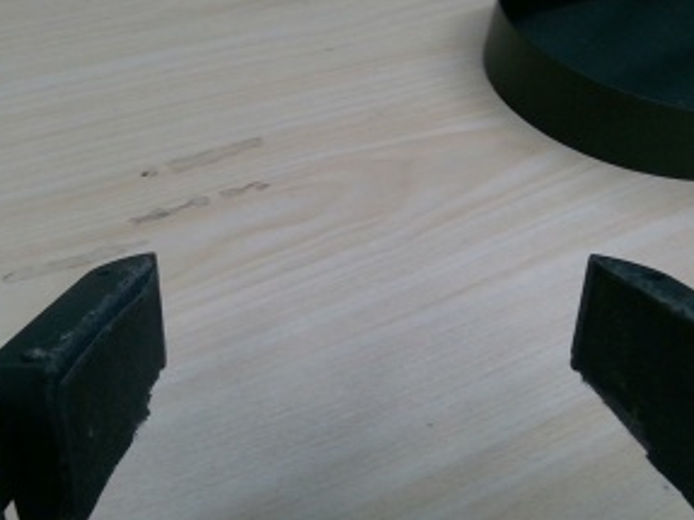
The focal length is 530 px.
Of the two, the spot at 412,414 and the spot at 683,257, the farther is the spot at 683,257.
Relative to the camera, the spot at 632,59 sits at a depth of twenty-six centimetres.
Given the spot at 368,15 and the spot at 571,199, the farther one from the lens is the spot at 368,15.
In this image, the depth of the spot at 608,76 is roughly twenty-five centimetres.
